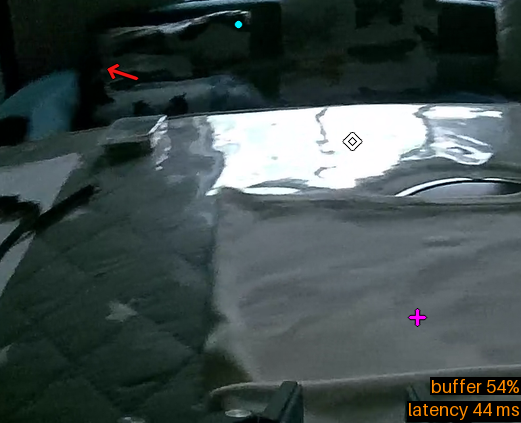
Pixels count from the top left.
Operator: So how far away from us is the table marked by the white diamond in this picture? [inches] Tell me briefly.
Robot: 20 inches.
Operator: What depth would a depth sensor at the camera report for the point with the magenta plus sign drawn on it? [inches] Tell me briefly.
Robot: 10 inches or so.
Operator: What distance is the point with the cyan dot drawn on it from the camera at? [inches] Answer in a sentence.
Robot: It's 68 inches away.
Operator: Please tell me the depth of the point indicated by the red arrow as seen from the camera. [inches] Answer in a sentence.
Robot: The camera is 66 inches from the point indicated by the red arrow.
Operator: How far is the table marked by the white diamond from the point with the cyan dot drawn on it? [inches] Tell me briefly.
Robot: Roughly 55 inches.
